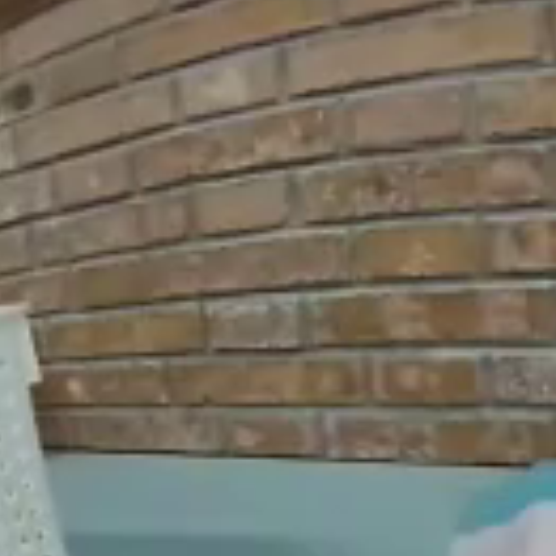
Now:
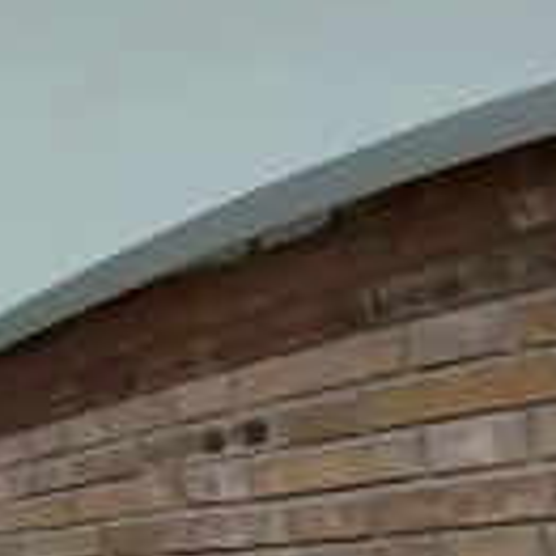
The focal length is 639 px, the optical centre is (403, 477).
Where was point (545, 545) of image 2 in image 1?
[293, 190]
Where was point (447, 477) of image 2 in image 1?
[199, 122]
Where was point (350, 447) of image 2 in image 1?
[108, 100]
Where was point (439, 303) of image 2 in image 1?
out of view
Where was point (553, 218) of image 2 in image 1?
out of view
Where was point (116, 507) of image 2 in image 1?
out of view
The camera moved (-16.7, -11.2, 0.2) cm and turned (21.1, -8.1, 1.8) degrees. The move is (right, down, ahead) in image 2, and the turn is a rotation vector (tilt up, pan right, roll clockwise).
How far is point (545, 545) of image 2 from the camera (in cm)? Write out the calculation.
In image 1: (293, 190)
Lens distortion: too large to triangulate
Depth by eye ~ 64.0 cm
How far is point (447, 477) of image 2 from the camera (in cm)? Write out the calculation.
In image 1: (199, 122)
Lens distortion: too large to triangulate
Depth by eye ~ 68.2 cm
